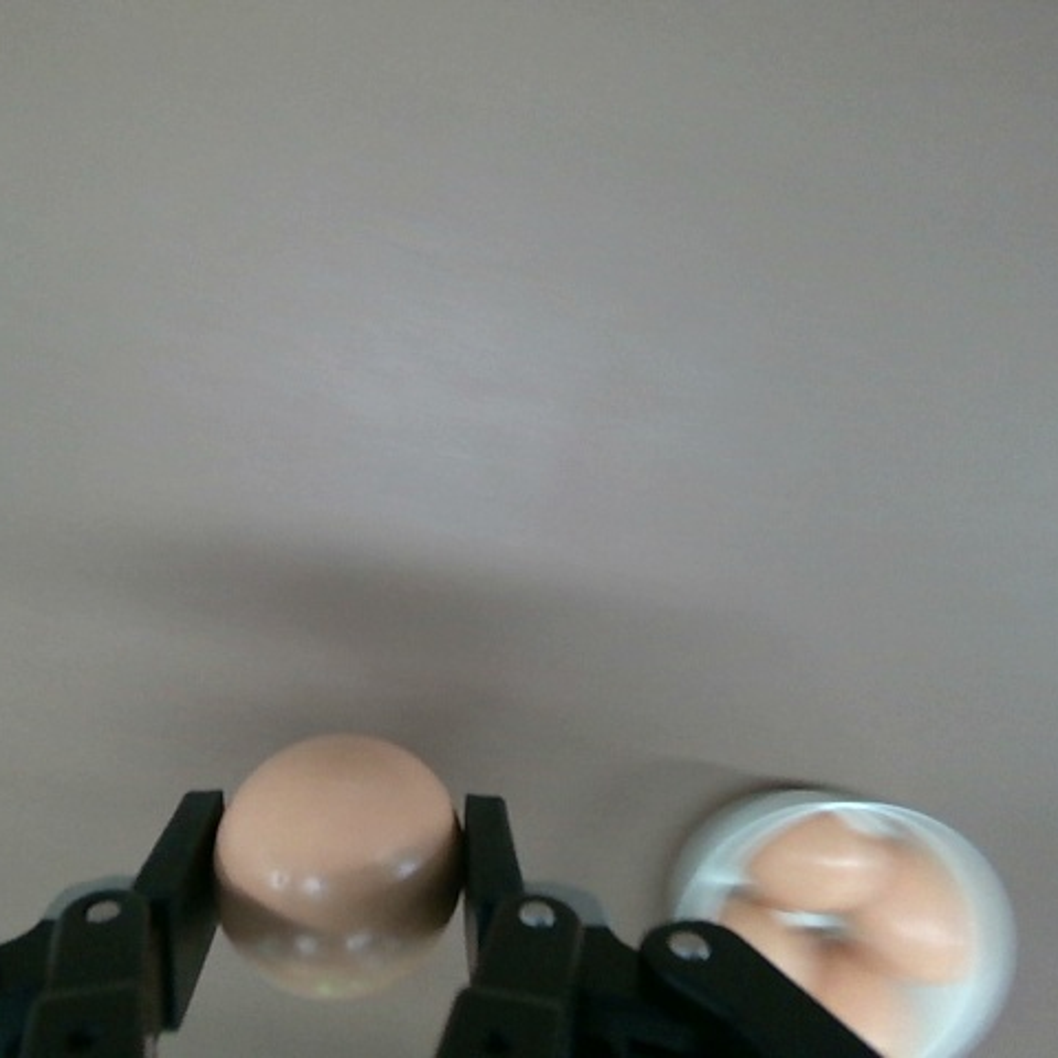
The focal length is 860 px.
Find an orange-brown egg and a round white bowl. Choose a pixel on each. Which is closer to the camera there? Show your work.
Orange-brown egg: pixel (340, 860), depth ≈ 12.6 cm
Round white bowl: pixel (992, 935), depth ≈ 34.2 cm
Compare the depths: 12.6 < 34.2
Closer: orange-brown egg
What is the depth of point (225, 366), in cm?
36.9
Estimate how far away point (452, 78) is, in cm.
35.8
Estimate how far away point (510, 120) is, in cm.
35.9
